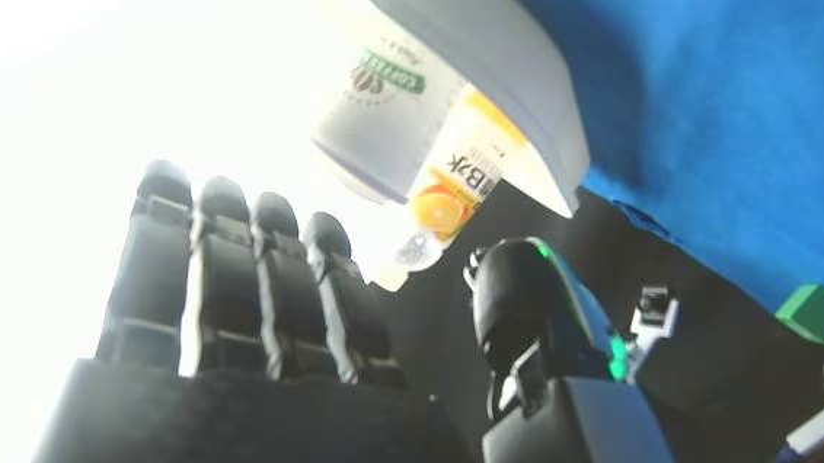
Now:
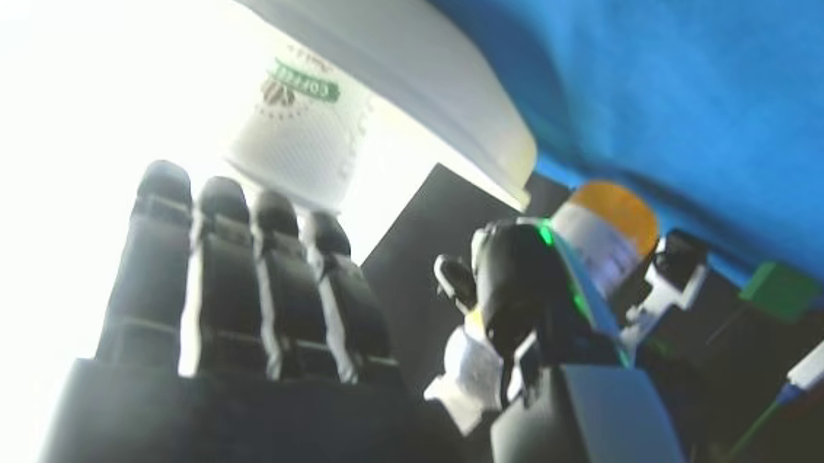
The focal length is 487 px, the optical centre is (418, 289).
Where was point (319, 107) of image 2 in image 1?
[405, 97]
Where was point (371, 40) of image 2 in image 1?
[473, 36]
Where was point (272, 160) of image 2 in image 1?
[356, 144]
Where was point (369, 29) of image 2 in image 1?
[471, 27]
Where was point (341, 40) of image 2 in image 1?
[446, 33]
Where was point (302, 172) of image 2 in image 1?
[382, 157]
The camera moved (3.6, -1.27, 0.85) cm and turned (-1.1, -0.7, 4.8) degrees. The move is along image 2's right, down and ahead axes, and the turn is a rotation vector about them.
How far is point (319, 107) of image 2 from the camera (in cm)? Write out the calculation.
Same point in image 1: (405, 97)
Lens distortion: small
With the camera's turn undone = (405, 97) rotated by (1.1, 0.7, -4.8) degrees = (394, 88)
Shift in x = 394 - 319 = 75 px
Pixels from centre = 394 - 418 = -24 px
Depth = (focal length × move right - pixels from centre × move ahead) / shift = (487 × 3.6 - (-24) × 0.85) / 75 = (1753.2 - (-20.4)) / 75 = 1773.6 / 75 = 23.6 cm
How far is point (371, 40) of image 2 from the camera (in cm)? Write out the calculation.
Same point in image 1: (473, 36)
Lens distortion: small
With the camera's turn undone = (473, 36) rotated by (1.1, 0.7, -4.8) degrees = (458, 20)
Shift in x = 458 - 371 = 87 px
Pixels from centre = 458 - 418 = 40 px
Depth = (focal length × move right - pixels from centre × move ahead) / shift = (487 × 3.6 - 40 × 0.85) / 87 = (1753.2 - 34) / 87 = 1719.2 / 87 = 19.8 cm
